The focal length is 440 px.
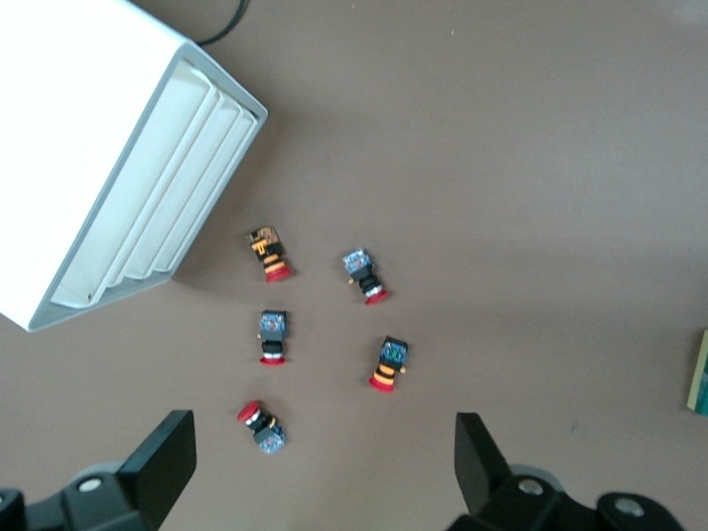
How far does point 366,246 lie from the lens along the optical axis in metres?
0.644

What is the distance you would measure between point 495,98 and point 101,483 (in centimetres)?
63.1

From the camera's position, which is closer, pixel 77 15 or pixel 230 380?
pixel 77 15

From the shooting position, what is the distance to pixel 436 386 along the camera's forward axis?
67.0 cm

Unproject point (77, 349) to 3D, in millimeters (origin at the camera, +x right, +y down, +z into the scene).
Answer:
(-432, 131, 684)

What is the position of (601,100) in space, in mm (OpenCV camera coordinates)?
(338, -226, 605)

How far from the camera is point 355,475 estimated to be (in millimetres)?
695

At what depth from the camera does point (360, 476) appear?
0.695 meters

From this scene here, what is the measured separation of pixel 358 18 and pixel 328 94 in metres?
0.107

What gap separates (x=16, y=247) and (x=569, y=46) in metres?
0.678

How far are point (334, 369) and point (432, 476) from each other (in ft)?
0.765

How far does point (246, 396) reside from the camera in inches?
26.91

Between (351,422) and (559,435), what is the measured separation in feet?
1.049

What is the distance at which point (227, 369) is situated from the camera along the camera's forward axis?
0.679 metres

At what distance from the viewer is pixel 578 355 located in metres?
0.655

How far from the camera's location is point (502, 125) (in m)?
0.614

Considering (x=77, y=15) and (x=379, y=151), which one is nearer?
(x=77, y=15)

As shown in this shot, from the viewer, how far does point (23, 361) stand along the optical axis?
0.689 m

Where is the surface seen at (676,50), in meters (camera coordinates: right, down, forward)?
(0.431, -0.287, 0.593)

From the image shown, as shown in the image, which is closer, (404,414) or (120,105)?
(120,105)

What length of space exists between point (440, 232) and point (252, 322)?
309 millimetres
